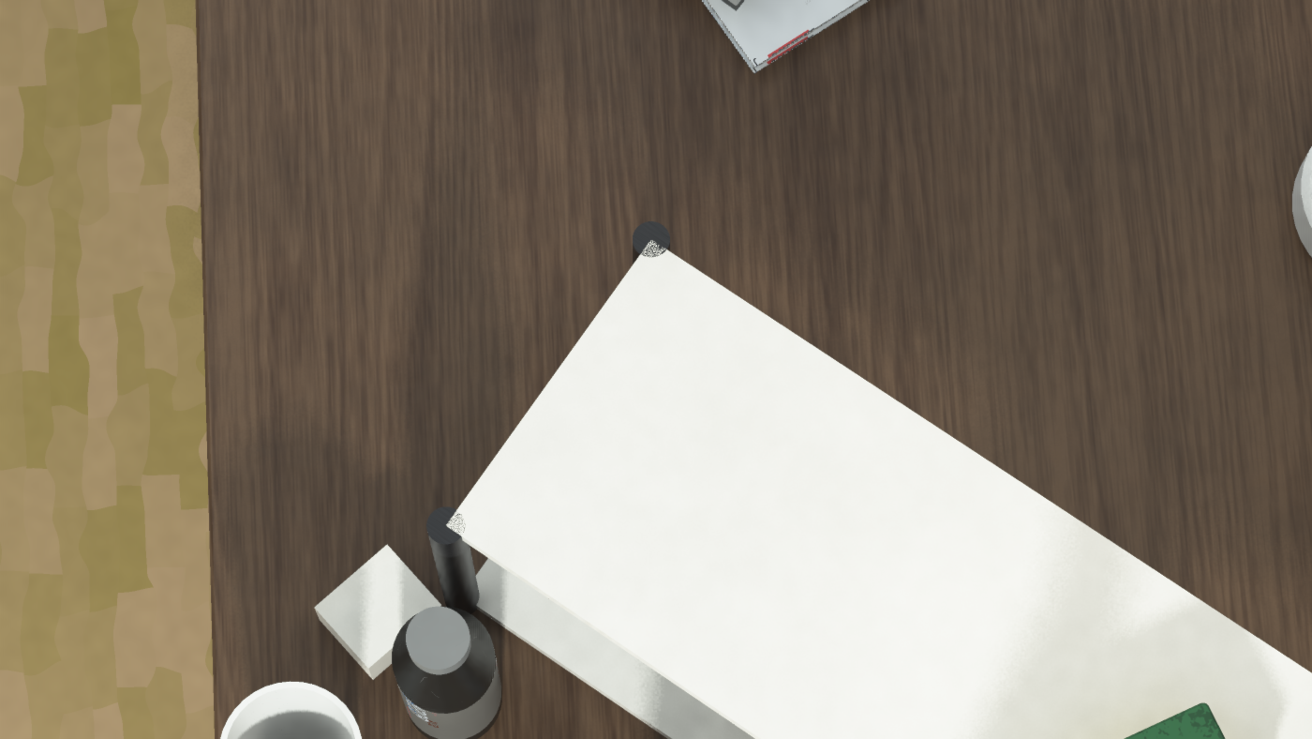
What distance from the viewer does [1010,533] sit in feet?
5.59

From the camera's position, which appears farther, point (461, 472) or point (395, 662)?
point (461, 472)

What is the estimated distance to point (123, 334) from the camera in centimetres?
257.5

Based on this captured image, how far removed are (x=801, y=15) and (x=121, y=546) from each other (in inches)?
31.85

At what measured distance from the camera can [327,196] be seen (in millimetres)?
1922

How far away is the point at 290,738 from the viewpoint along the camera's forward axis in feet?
6.02

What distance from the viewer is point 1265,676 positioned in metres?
1.69

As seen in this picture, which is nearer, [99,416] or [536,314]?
[536,314]

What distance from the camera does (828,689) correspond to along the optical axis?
168.3 centimetres

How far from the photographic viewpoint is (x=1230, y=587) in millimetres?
1869

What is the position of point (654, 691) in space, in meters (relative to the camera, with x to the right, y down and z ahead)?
(-0.001, 0.163, 1.845)

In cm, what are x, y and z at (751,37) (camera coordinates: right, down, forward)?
(5.1, -17.6, 193.5)

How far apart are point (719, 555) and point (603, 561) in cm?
5.4

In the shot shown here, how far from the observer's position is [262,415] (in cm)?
189.0

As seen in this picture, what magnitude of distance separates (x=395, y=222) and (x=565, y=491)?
26.8cm

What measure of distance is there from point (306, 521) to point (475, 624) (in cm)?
16.8

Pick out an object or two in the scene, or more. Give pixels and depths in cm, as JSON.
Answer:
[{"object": "bottle", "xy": [447, 673], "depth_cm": 171.6}]
